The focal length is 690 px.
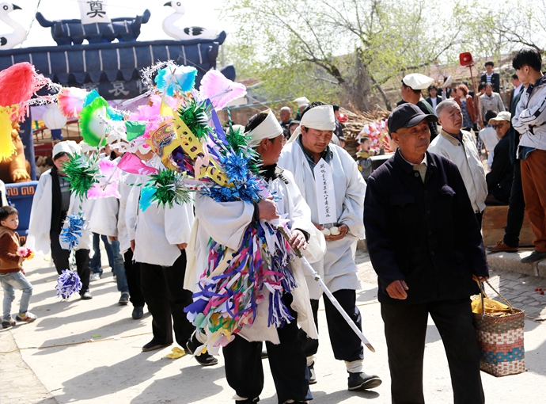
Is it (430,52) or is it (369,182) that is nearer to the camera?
(369,182)

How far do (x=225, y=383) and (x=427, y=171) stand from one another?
2655 millimetres

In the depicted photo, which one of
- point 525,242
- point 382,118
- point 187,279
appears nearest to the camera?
point 187,279

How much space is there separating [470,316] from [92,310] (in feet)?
20.4

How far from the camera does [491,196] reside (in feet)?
27.2

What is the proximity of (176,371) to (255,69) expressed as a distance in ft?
72.2

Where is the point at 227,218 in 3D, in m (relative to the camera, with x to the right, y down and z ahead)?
(-0.27, 0.10, 4.03)

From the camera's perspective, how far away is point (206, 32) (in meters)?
20.8

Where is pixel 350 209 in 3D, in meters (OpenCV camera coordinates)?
(0.60, 0.06, 5.30)

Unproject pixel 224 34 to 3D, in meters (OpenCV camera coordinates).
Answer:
(-1.49, -5.14, 21.05)

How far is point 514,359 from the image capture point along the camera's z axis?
12.0ft

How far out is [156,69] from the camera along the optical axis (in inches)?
168

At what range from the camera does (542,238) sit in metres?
7.10

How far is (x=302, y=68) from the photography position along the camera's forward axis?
26469mm

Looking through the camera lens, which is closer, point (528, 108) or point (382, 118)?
point (528, 108)

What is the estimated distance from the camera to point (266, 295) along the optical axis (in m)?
4.16

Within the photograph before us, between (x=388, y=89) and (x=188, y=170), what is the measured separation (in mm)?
23640

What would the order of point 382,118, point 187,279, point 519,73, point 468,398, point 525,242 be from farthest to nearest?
point 382,118, point 525,242, point 519,73, point 187,279, point 468,398

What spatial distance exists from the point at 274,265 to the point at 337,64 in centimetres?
2276

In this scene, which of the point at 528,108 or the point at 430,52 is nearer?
the point at 528,108

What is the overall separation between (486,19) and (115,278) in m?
17.5

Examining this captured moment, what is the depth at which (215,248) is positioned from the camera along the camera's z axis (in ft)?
13.9

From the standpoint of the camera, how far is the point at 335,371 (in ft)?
17.9
